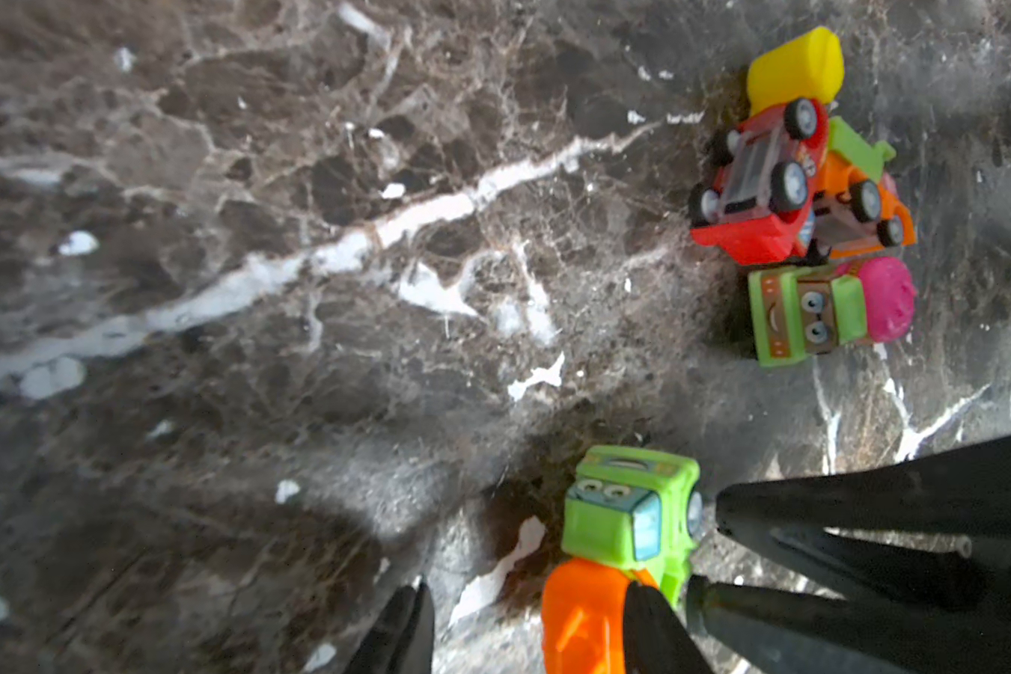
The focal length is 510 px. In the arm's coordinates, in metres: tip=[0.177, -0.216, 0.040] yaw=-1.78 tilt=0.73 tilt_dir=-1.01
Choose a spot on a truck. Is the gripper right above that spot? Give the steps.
Truck: pixel (631, 517)
Spot straight below the gripper: (461, 550)
Gap right in the picture ≈ 0.025 m
Gap up in the picture ≈ 0.011 m
Picture right, in the arm's axes = (cos(yaw), sin(yaw)) = (cos(-1.78), sin(-1.78)) = (-0.208, -0.978)
Picture up, in the arm's axes = (-sin(yaw), cos(yaw)) = (0.978, -0.208)
Move = gap right × picture right + gap up × picture up = 0.025 × (-0.208, -0.978) + 0.011 × (0.978, -0.208) = (0.006, -0.027) m
Target = tip + move = (0.177, -0.216) + (0.006, -0.027) = (0.183, -0.243) m
Length of the move = √(0.006² + (-0.027)²) = 0.028 m
Lined up (within 0.02 m)? 0.028 ≥ 0.02, so no
